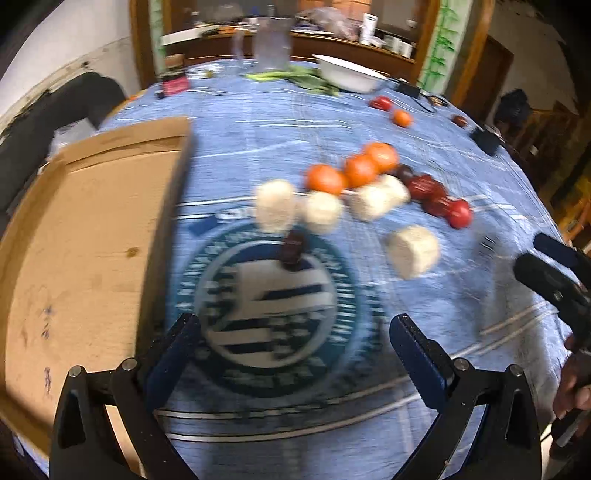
(1) If the robot turned its wrist camera as little as possible so that the white chunk near (413,249) just slipped out of view, would it turn left or right?
Solution: Left
(2) To make space for a caption beside the beige chunk near (323,209), away from the white chunk near (413,249), should the image be padded on the right or left edge?
Solution: Left
(3) In a left-to-right mirrored copy of this picture, which half holds the part of the cardboard tray near (101,242): left or right?
Solution: Right
